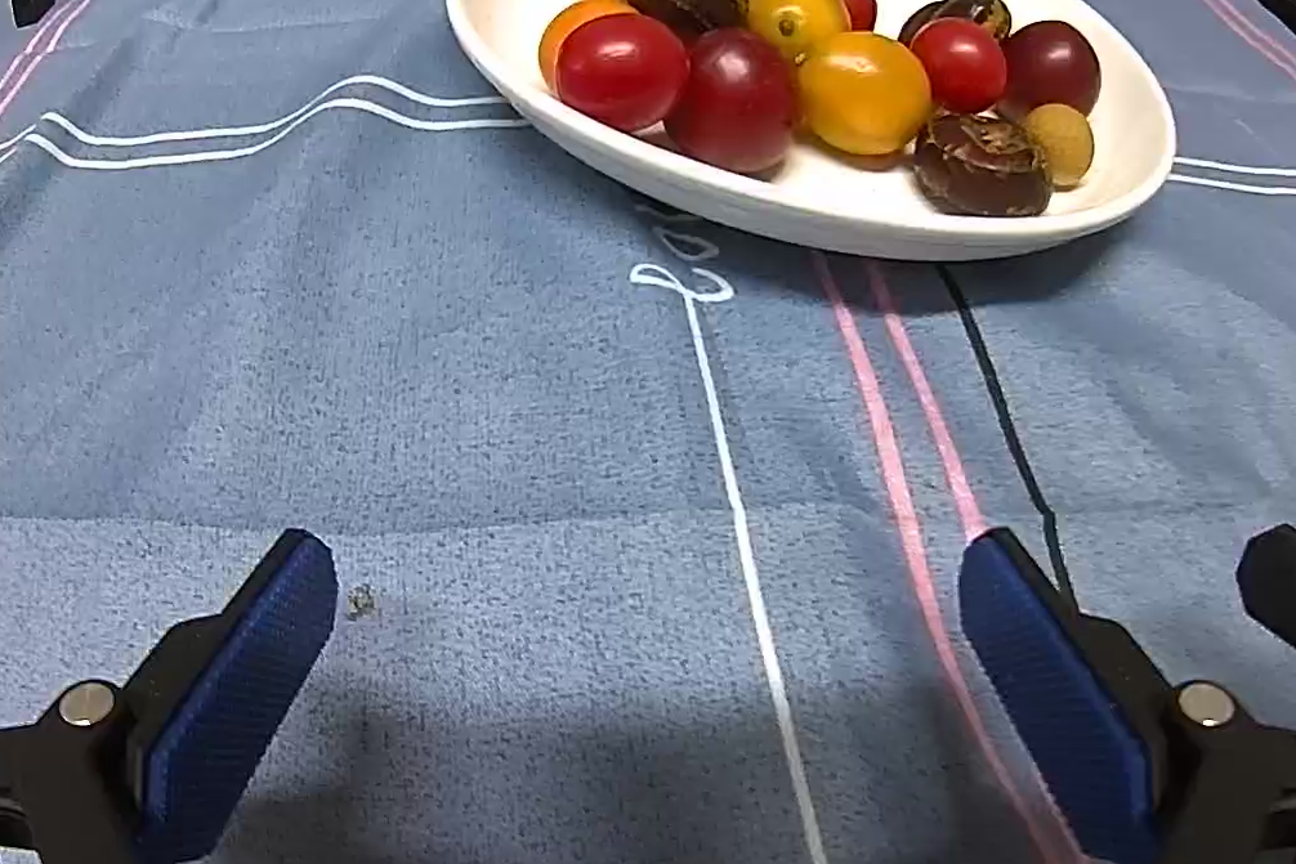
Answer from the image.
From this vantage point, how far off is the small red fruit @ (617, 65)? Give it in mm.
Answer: 179mm
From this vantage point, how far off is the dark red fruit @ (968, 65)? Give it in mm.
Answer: 211mm
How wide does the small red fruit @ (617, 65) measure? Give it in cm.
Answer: 3cm
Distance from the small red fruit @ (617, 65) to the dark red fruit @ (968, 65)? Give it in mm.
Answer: 108mm
